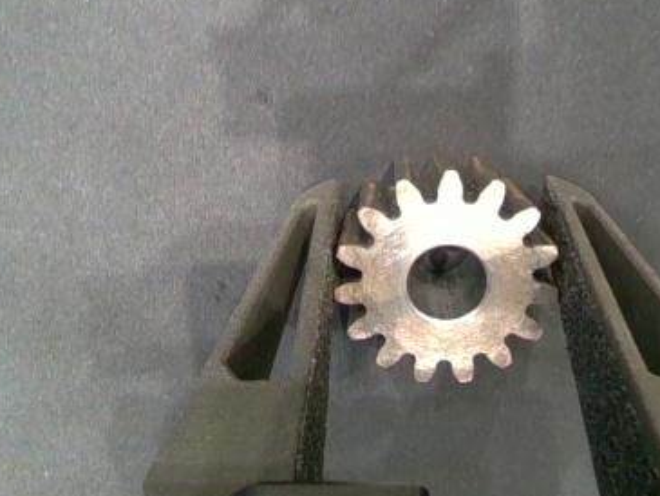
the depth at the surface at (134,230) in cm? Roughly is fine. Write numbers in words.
Fourteen centimetres.

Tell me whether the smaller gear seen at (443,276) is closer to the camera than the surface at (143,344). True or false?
True.

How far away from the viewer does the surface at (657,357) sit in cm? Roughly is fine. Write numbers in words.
Eight centimetres.

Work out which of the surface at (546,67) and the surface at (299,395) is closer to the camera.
The surface at (299,395).

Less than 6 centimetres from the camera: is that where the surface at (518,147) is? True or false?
False.

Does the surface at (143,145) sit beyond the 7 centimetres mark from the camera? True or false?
True.

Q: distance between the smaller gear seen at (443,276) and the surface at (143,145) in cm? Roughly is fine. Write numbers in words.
Seven centimetres.

